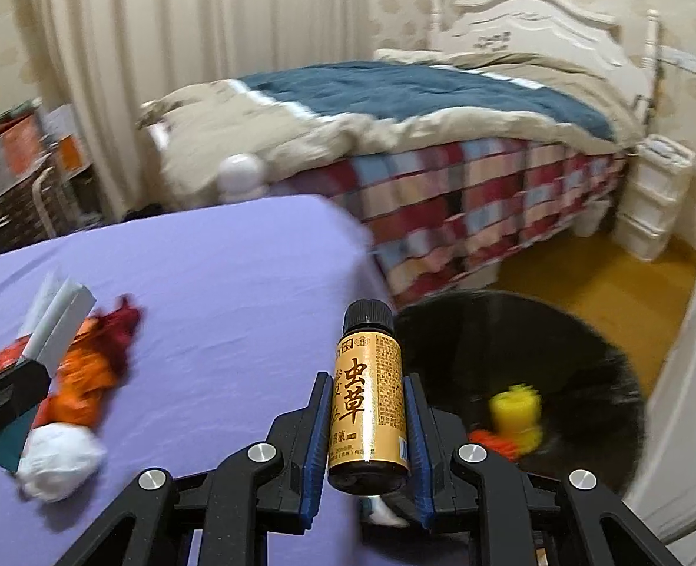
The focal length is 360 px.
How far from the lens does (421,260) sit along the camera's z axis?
2.426 feet

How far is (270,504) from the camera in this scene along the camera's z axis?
0.210 feet

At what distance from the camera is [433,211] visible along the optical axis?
0.702 m

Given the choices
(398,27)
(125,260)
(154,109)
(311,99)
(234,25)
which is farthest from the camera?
(398,27)

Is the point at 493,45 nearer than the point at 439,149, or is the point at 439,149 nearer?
the point at 439,149

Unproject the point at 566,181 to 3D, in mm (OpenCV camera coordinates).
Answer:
(709, -342, 1000)

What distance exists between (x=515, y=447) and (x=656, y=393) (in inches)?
31.64

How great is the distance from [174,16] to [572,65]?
6.713ft

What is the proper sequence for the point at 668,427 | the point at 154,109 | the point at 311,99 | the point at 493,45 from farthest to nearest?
the point at 493,45
the point at 154,109
the point at 311,99
the point at 668,427

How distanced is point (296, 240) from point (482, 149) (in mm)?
562

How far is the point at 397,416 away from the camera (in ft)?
0.327

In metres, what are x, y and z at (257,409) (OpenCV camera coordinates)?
(-0.052, 0.071, 0.193)

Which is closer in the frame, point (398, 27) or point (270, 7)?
point (270, 7)

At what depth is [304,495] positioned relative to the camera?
0.068m

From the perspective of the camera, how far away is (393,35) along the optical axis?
87.01 inches

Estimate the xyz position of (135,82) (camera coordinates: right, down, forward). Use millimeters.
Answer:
(-1131, -1056, 1459)

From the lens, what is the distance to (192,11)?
1.416m

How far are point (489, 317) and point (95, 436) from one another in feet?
1.242

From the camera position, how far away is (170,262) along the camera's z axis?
32.6 cm

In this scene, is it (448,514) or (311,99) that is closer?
(448,514)

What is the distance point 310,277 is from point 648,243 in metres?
1.739

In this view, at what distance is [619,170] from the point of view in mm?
1250

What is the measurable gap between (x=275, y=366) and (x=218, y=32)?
2.047 meters
